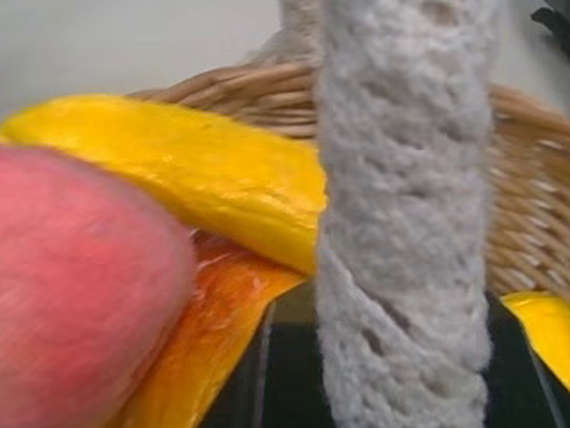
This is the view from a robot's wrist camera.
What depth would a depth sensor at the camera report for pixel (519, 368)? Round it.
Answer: 3 inches
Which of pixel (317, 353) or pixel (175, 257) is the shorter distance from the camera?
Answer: Pixel (317, 353)
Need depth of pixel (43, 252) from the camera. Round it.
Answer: 5 inches
